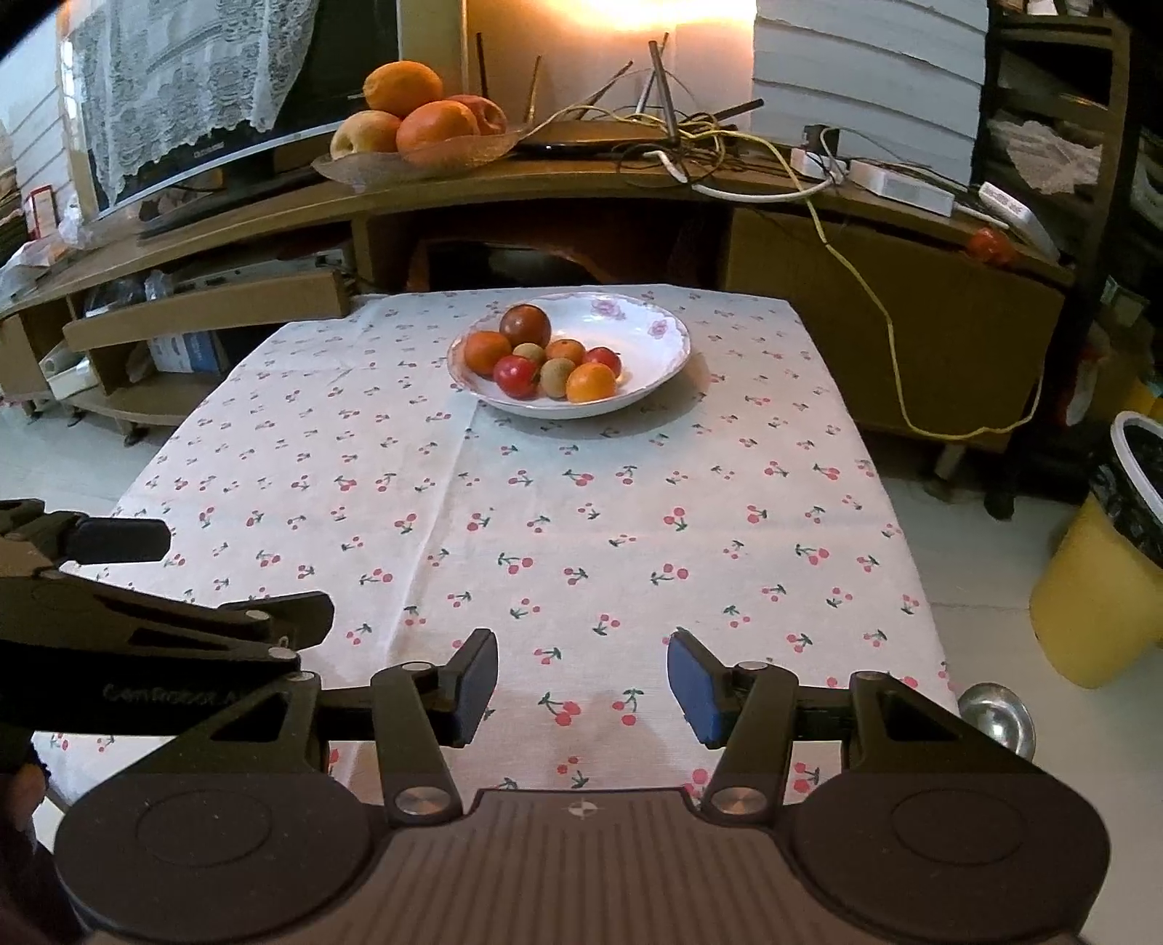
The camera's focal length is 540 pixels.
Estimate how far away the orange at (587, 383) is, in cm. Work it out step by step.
Real size ≈ 3.3 cm
Opposite edges: (566, 386), (616, 379)
Size in the image = √((616 - 566)² + (386 - 379)²) = 50 px
Distance from the camera = focal length × real size / size in the image = 540 × 3.3 / 50 = 35.6 cm
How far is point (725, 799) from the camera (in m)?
0.057
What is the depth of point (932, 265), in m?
0.450
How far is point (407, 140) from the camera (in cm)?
42.3
